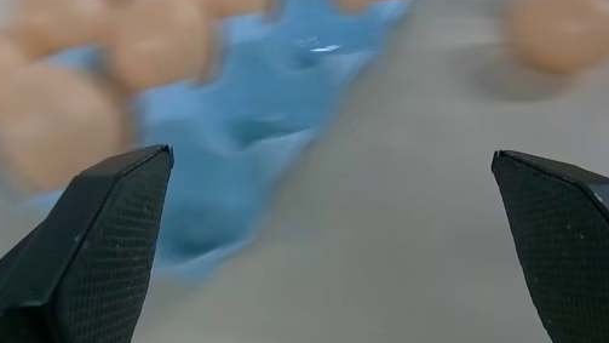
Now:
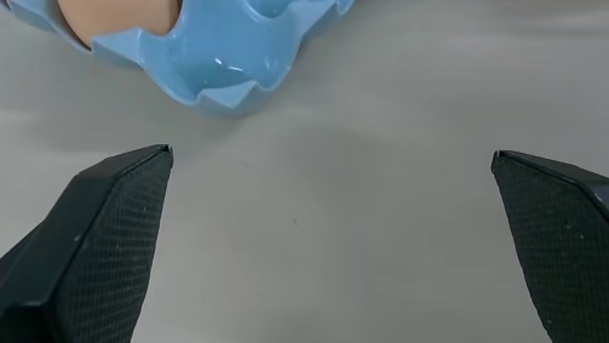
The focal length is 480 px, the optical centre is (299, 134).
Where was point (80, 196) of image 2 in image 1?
on the gripper
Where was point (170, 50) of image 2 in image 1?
hidden
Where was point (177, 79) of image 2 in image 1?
hidden
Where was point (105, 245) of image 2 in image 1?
on the gripper
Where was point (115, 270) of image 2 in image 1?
on the gripper
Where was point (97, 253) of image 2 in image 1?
on the gripper
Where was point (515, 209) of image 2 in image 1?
on the gripper
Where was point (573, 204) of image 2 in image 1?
on the gripper
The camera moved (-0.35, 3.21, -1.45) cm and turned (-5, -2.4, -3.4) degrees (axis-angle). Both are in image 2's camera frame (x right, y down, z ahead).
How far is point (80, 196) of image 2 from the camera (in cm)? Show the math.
In image 1: it moves with the camera, so can't triangulate
Depth ≈ 7.0 cm
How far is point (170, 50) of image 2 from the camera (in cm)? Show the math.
In image 1: hidden, so can't triangulate
Depth ≈ 16.5 cm
